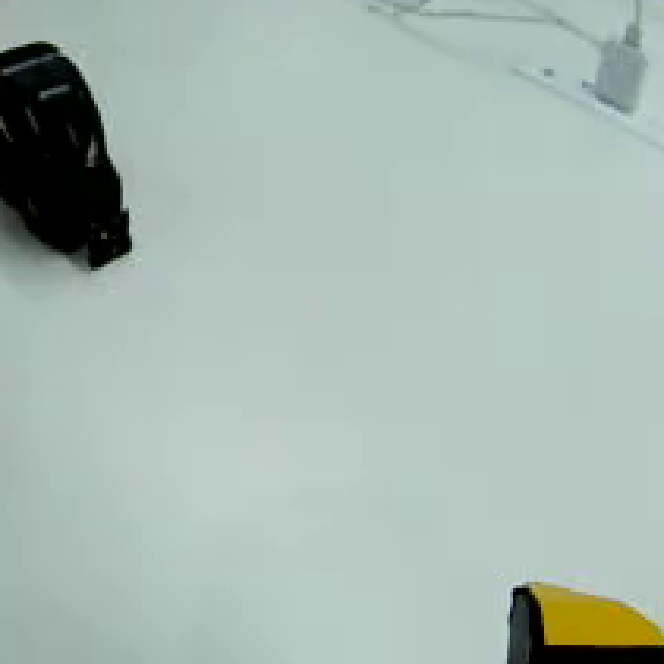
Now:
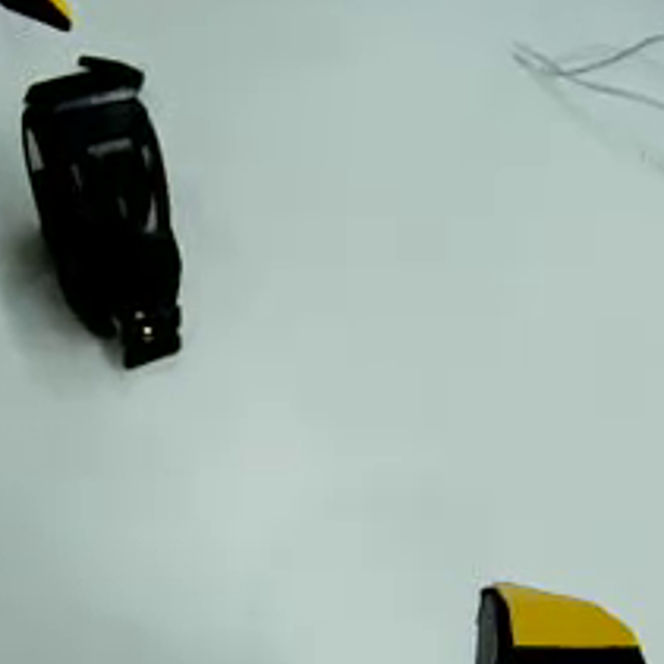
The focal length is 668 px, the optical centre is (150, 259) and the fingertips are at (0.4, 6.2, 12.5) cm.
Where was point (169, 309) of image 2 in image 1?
[118, 217]
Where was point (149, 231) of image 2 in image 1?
[91, 164]
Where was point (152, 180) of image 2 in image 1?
[90, 119]
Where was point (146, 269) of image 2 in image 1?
[93, 192]
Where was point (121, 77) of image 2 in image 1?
[44, 48]
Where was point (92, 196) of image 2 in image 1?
[46, 135]
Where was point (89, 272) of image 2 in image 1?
[47, 199]
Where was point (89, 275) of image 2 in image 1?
[47, 202]
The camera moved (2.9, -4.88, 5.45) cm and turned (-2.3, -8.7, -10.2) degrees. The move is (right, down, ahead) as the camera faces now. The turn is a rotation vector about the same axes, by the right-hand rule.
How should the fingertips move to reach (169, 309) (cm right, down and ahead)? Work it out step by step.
In image 1: (118, 217)
Lens distortion: small
Without the rotation = (118, 217) rotated by (2.3, 8.7, 10.2) degrees = (230, 194)
Disparity in y = 194 - 309 = -115 px
Pixels from centre = 194 - 259 = -65 px
Depth = (focal length * move down - pixels from centre * move ahead) / disparity = (668 * (-4.88) - (-65) * 5.45) / (-115) = (-3259.84 - (-354.25)) / (-115) = -2905.59 / (-115) = 25.3 cm
Right of the camera = (x - centre x) * depth / focal length = (169 - 150) * 25.3 / 668 = 0.7 cm
Down from the camera = (y - centre y) * depth / focal length = (309 - 259) * 25.3 / 668 = 1.9 cm
Offset = (right, down, depth) - fingertips = (0.7, 1.9, 25.3) - (0.4, 6.2, 12.5) = (0.3, -4.3, 12.8) cm
Between the fingers? no
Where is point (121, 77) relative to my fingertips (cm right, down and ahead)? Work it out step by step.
In image 1: (44, 48)
Lens distortion: small
Without the rotation = (44, 48) rotated by (2.3, 8.7, 10.2) degrees = (187, 13)
Disparity in x = 187 - 121 = 66 px
Pixels from centre = 187 - 150 = 37 px
Depth = (focal length * move right - pixels from centre * move ahead) / disparity = (668 * 2.9 - 37 * 5.45) / 66 = (1937.2 - 201.65) / 66 = 1735.55 / 66 = 26.3 cm
Right of the camera: about -1.2 cm
Down from the camera: about -7.4 cm
Offset = (right, down, depth) - fingertips = (-1.2, -7.4, 26.3) - (0.4, 6.2, 12.5) = (-1.6, -13.6, 13.8) cm
Between the fingers? no
